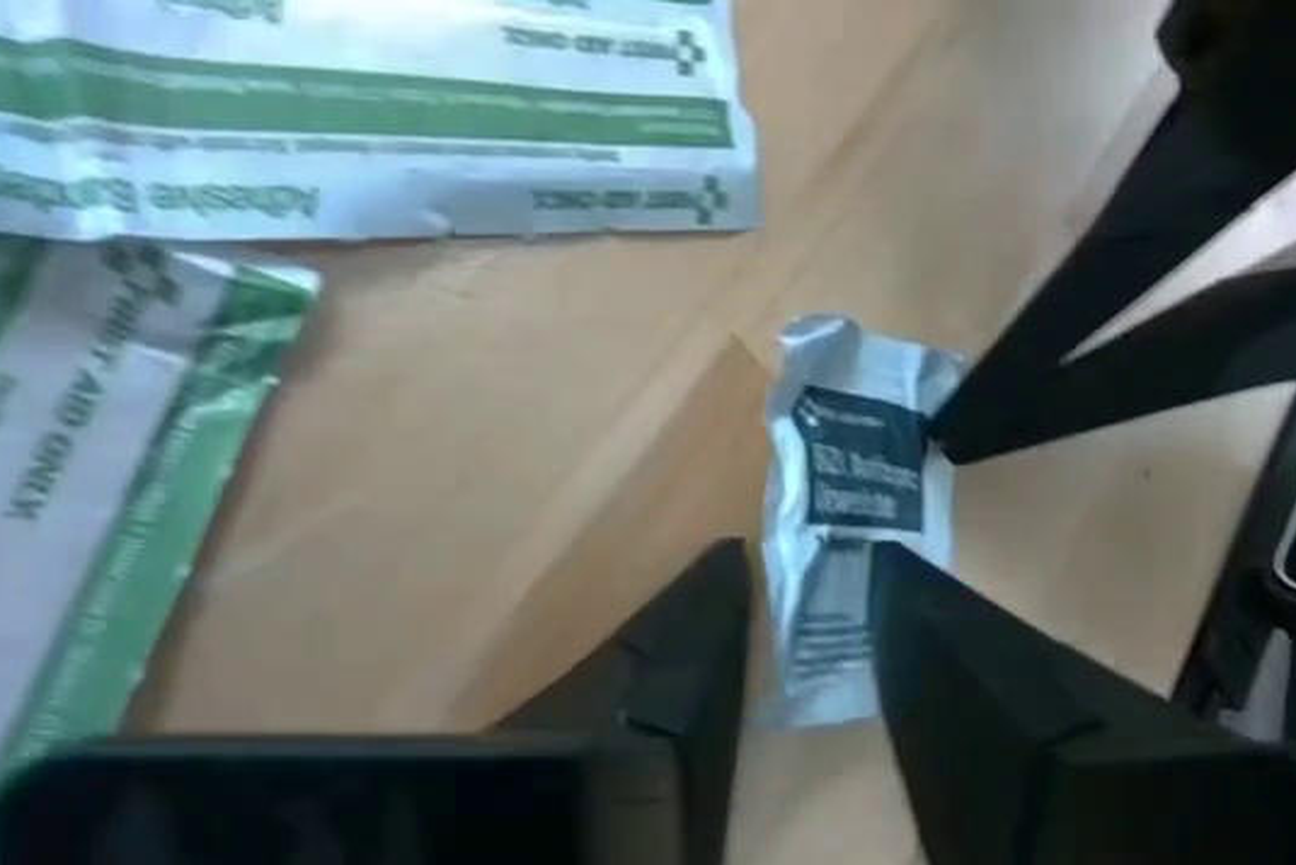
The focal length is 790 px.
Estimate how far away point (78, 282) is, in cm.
7.0
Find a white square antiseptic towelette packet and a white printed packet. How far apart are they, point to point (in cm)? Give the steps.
White square antiseptic towelette packet: pixel (858, 493), depth ≈ 11.4 cm
White printed packet: pixel (170, 119), depth ≈ 7.3 cm
Offset across the image ≈ 8.0 cm
Depth offset = 11.4 - 7.3 = 4.1 cm
Total distance = √(offset across the image² + depth offset²) = √(8.0² + 4.1²) = 9.0 cm
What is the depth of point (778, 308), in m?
0.11
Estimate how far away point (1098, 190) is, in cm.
15.2
